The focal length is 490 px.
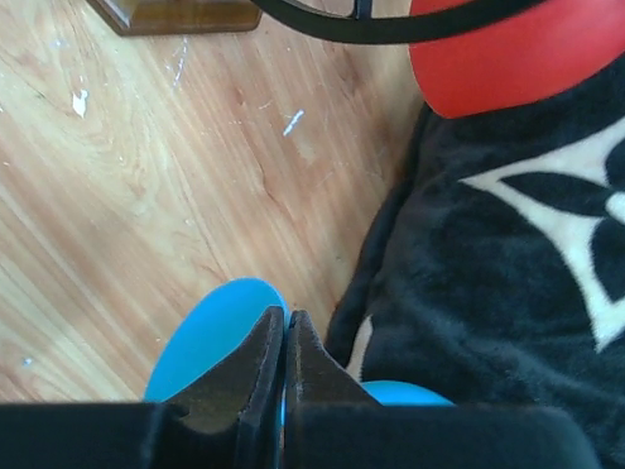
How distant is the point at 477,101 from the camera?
270 millimetres

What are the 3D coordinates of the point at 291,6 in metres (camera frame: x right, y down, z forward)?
(-0.010, -0.104, 0.230)

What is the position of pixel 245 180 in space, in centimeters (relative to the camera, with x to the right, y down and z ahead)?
(-4.2, -3.4, 31.3)

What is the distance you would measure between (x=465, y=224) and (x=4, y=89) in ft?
0.834

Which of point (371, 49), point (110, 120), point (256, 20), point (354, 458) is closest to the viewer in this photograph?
point (354, 458)

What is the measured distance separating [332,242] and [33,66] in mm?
224

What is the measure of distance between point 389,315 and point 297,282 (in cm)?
7.2

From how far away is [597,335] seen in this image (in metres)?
0.249

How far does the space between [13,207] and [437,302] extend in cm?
22.7

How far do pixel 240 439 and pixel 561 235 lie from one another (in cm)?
26.6

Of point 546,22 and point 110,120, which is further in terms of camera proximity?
point 110,120

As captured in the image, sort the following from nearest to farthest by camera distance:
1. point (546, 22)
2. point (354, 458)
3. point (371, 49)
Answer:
point (354, 458) → point (546, 22) → point (371, 49)

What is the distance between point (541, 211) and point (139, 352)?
0.240 metres

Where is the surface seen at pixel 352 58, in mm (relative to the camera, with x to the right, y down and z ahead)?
(31, -135, 385)

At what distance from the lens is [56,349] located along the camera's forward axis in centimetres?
23.2

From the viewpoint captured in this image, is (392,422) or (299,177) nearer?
(392,422)

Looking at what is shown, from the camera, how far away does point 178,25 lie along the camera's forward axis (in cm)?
26.6

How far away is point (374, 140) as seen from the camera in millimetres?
408

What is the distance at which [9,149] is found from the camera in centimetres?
21.6

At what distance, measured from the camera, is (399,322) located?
0.994 ft

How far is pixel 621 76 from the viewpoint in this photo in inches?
12.12

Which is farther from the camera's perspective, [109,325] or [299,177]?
[299,177]

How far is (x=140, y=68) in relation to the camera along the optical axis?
26.0 centimetres
